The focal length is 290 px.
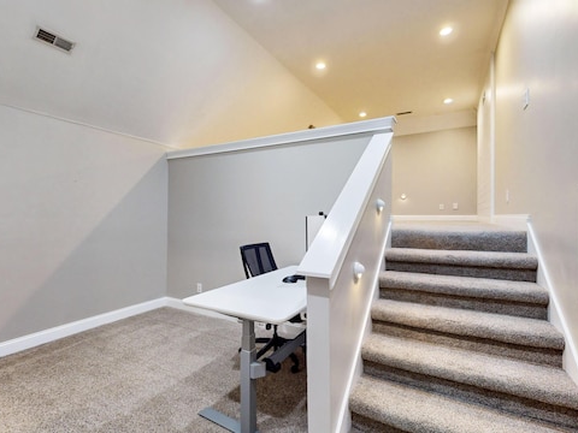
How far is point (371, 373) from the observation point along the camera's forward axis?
68.7 inches

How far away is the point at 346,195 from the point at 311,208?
1220 millimetres

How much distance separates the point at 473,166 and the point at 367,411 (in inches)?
251

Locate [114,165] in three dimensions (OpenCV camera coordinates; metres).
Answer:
(-2.02, -0.60, 3.41)

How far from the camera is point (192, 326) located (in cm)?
325

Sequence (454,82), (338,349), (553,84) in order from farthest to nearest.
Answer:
(454,82)
(553,84)
(338,349)

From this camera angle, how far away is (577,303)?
1.41 m

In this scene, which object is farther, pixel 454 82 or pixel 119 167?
pixel 454 82

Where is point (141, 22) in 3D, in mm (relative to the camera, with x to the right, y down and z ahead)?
(-1334, -1767, 2655)

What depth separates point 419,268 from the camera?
2293 millimetres

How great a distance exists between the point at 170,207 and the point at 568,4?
4107mm

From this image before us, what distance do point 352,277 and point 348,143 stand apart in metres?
1.55

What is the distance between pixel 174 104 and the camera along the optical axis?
3.48 meters

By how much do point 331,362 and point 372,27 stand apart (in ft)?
12.0

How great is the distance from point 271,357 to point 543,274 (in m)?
1.82

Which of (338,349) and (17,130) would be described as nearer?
(338,349)

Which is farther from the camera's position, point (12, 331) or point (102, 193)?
point (102, 193)

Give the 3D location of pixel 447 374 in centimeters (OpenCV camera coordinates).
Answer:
(84, 84, 151)

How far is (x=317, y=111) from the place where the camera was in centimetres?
575

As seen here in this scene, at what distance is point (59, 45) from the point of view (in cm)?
244

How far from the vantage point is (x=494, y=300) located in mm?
1839

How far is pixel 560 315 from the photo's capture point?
1567 mm

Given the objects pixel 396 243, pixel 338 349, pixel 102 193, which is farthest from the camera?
pixel 102 193
